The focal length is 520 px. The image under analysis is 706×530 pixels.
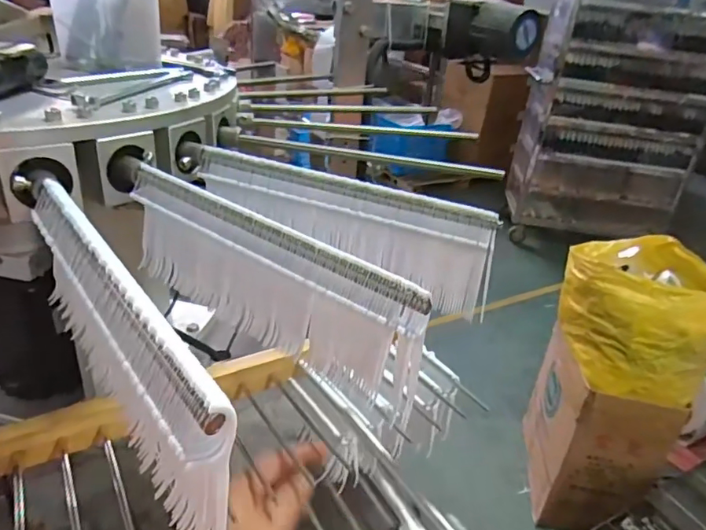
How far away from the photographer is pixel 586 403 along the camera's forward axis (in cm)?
133.1

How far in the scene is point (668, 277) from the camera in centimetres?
138.8

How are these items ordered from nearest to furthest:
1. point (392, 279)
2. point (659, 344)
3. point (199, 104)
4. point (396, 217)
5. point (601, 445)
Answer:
1. point (392, 279)
2. point (396, 217)
3. point (199, 104)
4. point (659, 344)
5. point (601, 445)

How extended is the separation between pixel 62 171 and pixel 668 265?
158.9cm

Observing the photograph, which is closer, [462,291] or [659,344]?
[462,291]

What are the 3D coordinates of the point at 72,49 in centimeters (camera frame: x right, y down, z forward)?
(-24.1, -18.5, 44.5)

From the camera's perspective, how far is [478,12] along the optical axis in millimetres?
715

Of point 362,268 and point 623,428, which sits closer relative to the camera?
point 362,268

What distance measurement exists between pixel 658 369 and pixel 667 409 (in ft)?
0.394

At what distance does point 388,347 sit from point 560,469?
147.6 cm

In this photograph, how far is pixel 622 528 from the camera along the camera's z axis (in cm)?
123.3

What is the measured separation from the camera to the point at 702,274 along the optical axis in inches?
54.85

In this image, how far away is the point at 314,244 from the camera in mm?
259

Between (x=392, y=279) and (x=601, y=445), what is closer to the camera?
(x=392, y=279)

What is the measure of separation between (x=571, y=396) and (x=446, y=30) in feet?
3.602

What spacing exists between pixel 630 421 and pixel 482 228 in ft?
4.281

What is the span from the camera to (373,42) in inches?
29.87

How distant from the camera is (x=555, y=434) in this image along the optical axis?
60.27 inches

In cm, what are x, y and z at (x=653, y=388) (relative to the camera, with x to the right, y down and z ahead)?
(76.2, 31.2, 130.9)

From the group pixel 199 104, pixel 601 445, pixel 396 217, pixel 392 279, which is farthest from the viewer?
pixel 601 445

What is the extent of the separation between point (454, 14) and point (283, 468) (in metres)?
0.655

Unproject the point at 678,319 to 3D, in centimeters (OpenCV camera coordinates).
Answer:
(76.4, 12.8, 121.1)

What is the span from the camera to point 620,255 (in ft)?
4.645
